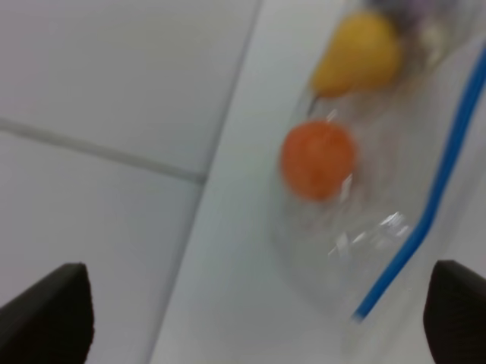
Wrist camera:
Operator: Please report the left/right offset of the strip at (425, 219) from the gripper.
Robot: Roughly 15.4 centimeters to the right.
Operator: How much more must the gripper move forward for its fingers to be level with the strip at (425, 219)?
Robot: Around 25.7 centimeters to go.
